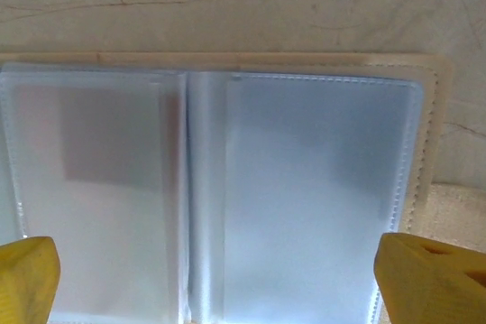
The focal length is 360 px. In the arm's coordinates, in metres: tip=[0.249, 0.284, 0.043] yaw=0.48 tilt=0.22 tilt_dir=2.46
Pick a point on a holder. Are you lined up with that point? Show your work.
Holder: pixel (197, 192)
Going straight down, the gripper lands at: (221, 212)
Gap right in the picture: about -0.008 m
Gap up in the picture: about 0.008 m
Picture right, in the arm's axes = (cos(yaw), sin(yaw)) = (cos(0.48), sin(0.48)) = (0.887, 0.462)
Picture up, in the arm's axes = (-sin(yaw), cos(yaw)) = (-0.462, 0.887)
Move = gap right * picture right + gap up * picture up = -0.008 * (0.887, 0.462) + 0.008 * (-0.462, 0.887) = (-0.011, 0.003) m
Goal = tip + move = (0.249, 0.284) + (-0.011, 0.003) = (0.238, 0.287) m
Distance to move = sqrt((-0.011)^2 + 0.003^2) = 0.011 m
Lined up (within 0.02 m)? 0.011 < 0.02, so yes
